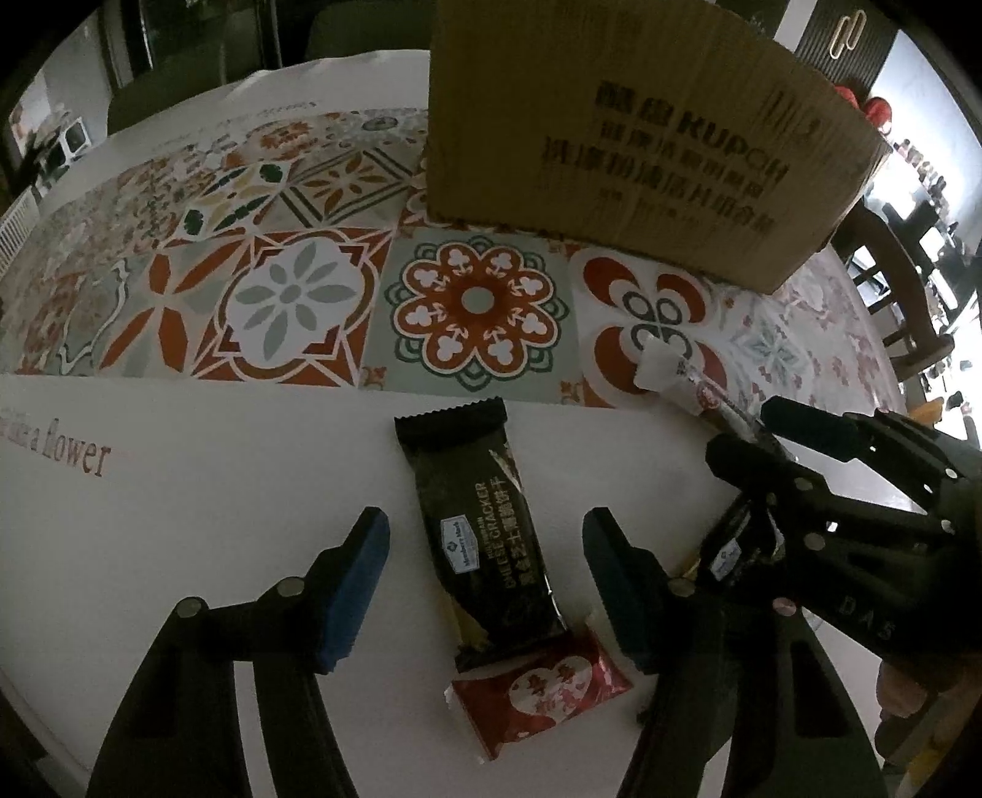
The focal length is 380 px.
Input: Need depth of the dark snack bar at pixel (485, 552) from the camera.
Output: ~11.4 centimetres
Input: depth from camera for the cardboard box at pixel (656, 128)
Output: ~11.2 centimetres
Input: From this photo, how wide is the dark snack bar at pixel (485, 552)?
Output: ~3.4 centimetres
